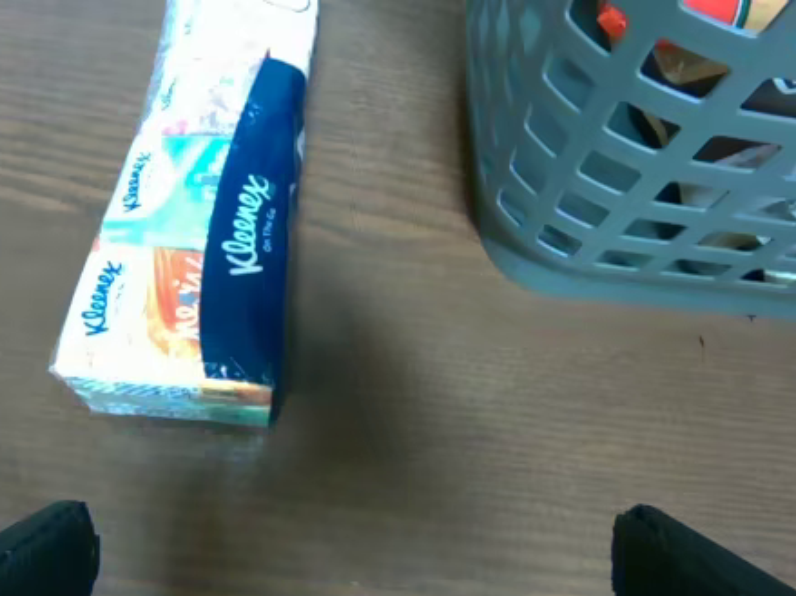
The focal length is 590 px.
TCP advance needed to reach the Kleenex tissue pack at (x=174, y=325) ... 4.4 in
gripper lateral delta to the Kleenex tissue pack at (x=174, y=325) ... 2.4 in to the left
